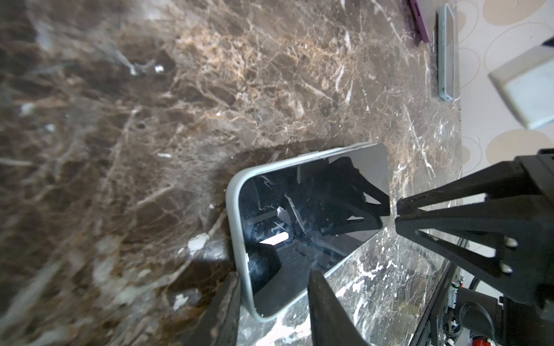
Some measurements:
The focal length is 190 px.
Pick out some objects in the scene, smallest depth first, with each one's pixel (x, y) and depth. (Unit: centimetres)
purple plastic object: [422, 28], 27.1 cm
light blue phone case: [446, 54], 34.5 cm

